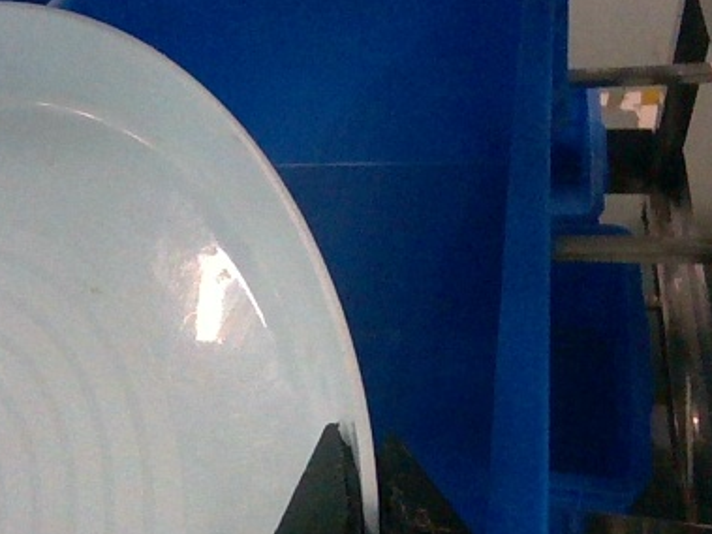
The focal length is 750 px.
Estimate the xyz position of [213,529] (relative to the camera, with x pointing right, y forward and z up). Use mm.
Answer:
(-21, 107, -38)

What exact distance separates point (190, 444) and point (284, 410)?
0.018 metres

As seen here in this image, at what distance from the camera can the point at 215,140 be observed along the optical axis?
10.7 cm

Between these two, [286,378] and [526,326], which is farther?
[526,326]

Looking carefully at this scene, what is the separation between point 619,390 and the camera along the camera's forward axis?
733 mm

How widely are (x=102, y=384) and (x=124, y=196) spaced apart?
0.103ft

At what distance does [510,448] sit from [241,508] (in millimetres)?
115

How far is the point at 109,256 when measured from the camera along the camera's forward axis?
123 mm

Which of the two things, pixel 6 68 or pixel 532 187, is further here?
pixel 532 187

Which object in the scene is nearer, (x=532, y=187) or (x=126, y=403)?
(x=126, y=403)

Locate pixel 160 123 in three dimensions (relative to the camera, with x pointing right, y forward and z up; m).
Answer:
(-0.031, 0.116, 0.023)

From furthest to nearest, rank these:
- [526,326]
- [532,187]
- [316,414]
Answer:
[532,187] > [526,326] > [316,414]

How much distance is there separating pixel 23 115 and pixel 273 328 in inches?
2.57

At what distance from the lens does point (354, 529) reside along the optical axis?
80mm

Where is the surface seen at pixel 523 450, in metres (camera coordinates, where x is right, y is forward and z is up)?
(0.044, 0.202, -0.049)

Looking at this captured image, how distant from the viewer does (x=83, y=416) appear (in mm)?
118

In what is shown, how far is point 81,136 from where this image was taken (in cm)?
12.7

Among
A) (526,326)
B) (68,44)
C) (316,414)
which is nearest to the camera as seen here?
(316,414)

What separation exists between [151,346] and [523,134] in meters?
0.227

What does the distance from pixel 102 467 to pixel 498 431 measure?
0.123 metres

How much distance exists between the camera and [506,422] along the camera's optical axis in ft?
0.691

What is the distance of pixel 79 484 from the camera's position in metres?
0.115

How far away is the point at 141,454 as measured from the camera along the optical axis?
0.373ft
